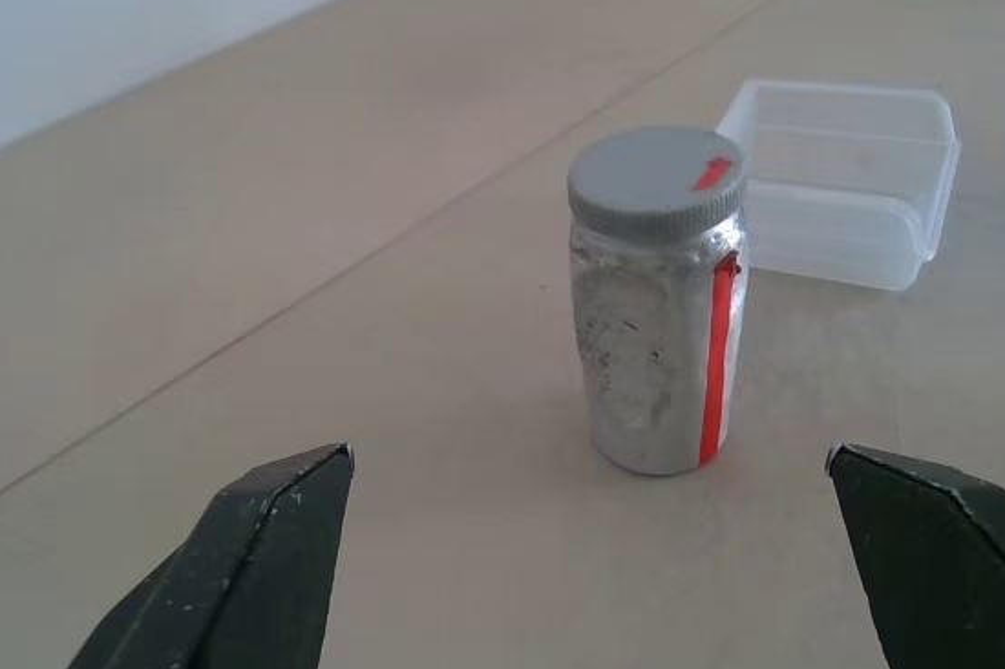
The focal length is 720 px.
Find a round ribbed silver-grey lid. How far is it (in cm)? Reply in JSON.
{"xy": [656, 185], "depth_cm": 20.2}
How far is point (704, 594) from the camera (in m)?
0.24
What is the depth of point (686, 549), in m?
0.26
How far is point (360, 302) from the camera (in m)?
0.38
